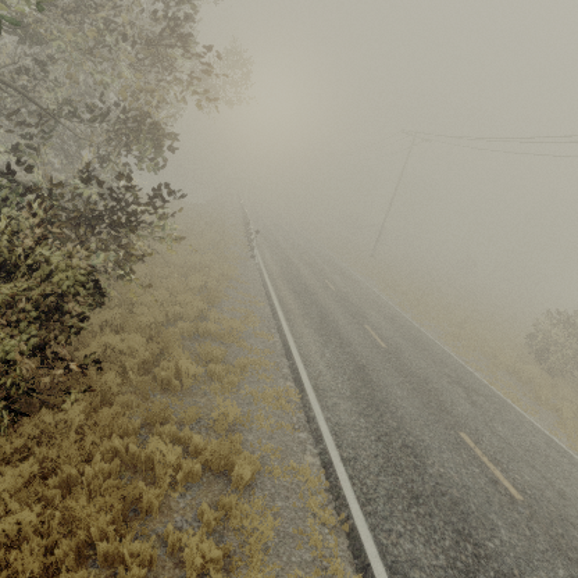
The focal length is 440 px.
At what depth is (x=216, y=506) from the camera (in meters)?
6.43

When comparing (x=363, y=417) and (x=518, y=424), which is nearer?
(x=363, y=417)

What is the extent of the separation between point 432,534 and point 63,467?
5569 mm

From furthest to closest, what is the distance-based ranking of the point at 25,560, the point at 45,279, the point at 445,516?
the point at 445,516 > the point at 45,279 > the point at 25,560

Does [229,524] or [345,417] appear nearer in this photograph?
[229,524]

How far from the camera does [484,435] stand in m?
10.9

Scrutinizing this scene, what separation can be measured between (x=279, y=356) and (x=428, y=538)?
6576 millimetres

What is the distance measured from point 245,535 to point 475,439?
6.85 metres

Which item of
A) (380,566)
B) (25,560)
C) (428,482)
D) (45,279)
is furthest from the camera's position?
(428,482)

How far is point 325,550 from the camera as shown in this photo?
6250mm

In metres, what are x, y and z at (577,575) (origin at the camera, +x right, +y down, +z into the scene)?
(4.41, 4.41, 6.91)

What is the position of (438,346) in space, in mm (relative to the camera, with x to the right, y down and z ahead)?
(6118, 2388, 18364)

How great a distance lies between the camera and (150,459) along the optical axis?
6699 millimetres

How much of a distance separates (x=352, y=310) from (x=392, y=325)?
183 cm

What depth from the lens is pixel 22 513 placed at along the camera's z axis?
498 cm

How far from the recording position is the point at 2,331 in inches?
242

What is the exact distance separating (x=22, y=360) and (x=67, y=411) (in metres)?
1.20

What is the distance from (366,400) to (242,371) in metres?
3.12

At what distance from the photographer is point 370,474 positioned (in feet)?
26.3

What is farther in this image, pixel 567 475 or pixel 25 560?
pixel 567 475
